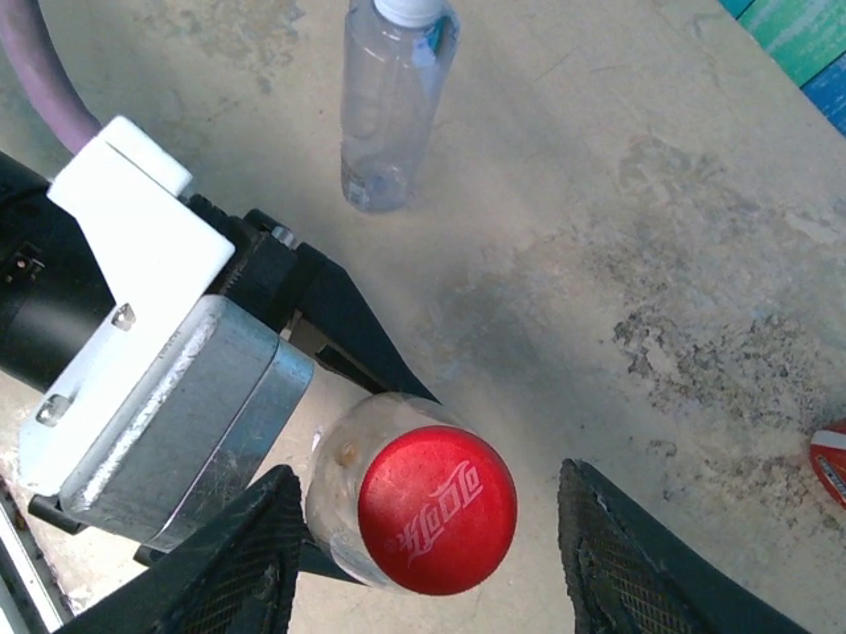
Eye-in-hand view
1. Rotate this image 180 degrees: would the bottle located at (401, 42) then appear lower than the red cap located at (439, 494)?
yes
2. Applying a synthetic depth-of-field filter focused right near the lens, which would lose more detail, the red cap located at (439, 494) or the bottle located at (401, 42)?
the bottle
